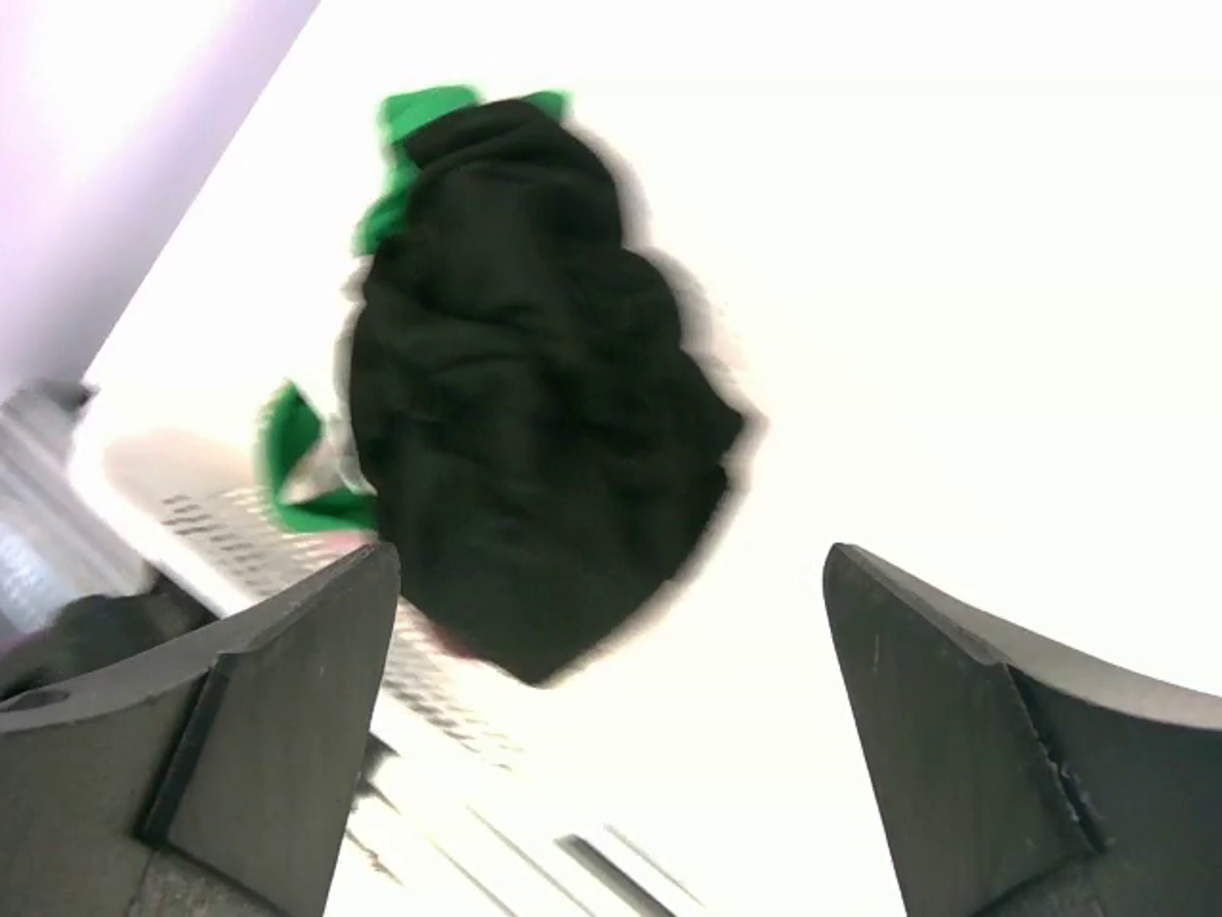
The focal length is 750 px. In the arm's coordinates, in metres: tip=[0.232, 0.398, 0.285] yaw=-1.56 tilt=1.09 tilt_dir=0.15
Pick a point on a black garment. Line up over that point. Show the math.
Black garment: pixel (541, 430)
Where the gripper would land: (754, 599)
Error right in the picture: about -0.068 m
Error up in the picture: about 0.066 m
Picture right, in the arm's axes = (cos(yaw), sin(yaw)) = (cos(-1.56), sin(-1.56)) = (0.011, -1.000)
Picture up, in the arm's axes = (-sin(yaw), cos(yaw)) = (1.000, 0.011)
Move = error right * picture right + error up * picture up = -0.068 * (0.011, -1.000) + 0.066 * (1.000, 0.011) = (0.065, 0.069) m
Goal = tip + move = (0.232, 0.398) + (0.065, 0.069) = (0.297, 0.467) m
Distance to move = sqrt(0.065^2 + 0.069^2) = 0.095 m
Lined up before moving (within 0.02 m)? 0.095 >= 0.02, so no
